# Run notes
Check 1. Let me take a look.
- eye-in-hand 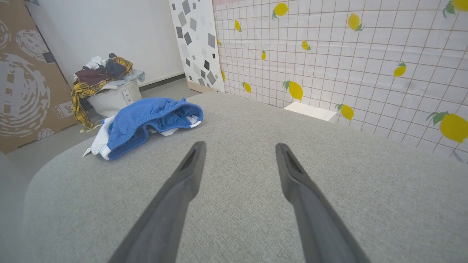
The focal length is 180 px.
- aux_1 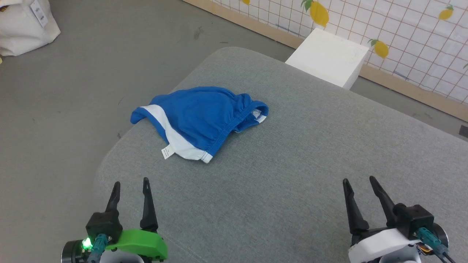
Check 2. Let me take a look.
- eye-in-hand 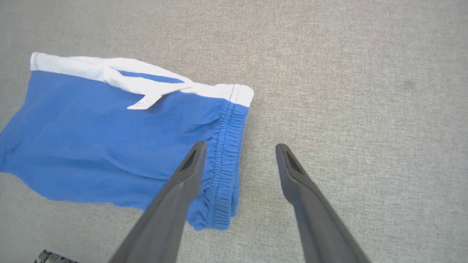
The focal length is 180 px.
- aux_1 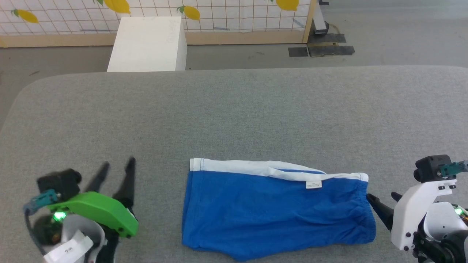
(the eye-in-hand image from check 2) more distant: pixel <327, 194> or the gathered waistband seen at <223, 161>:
Pixel <327, 194>.
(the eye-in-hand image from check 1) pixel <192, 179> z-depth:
3.5in.
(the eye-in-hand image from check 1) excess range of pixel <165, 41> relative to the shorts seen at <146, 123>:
58.7in.
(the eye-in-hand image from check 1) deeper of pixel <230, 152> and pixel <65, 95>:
Pixel <65, 95>.
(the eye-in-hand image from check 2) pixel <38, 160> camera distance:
7.4in.
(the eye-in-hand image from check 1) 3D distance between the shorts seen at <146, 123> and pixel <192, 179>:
10.9in.
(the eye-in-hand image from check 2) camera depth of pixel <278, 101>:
6.9in.
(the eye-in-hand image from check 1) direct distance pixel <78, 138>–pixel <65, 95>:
13.5in.
